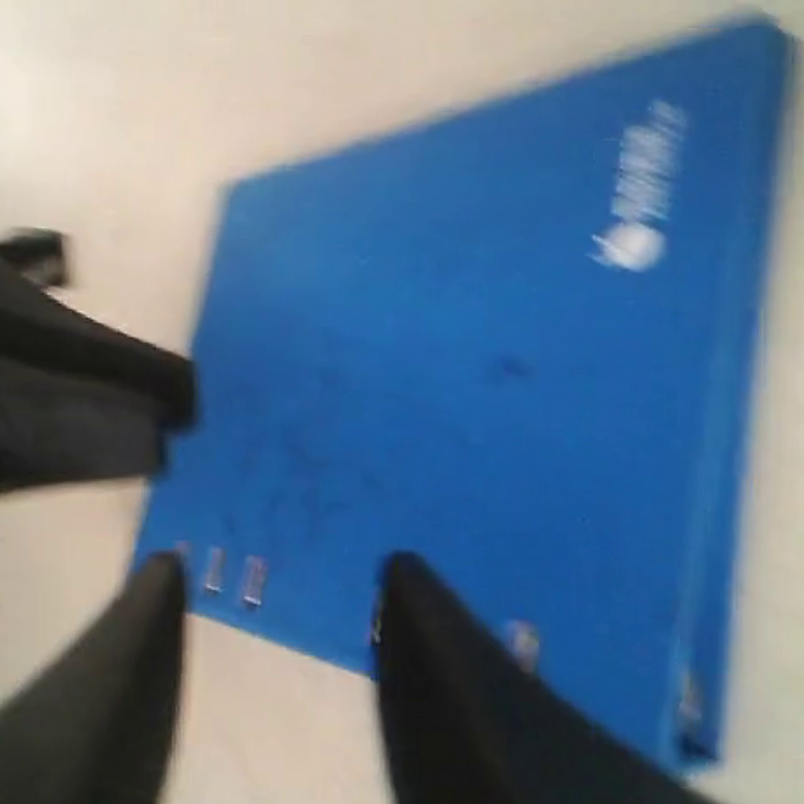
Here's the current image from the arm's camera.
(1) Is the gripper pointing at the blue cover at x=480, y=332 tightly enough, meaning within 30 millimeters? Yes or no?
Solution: no
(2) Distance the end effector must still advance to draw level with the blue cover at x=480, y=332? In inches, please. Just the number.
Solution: 4.0
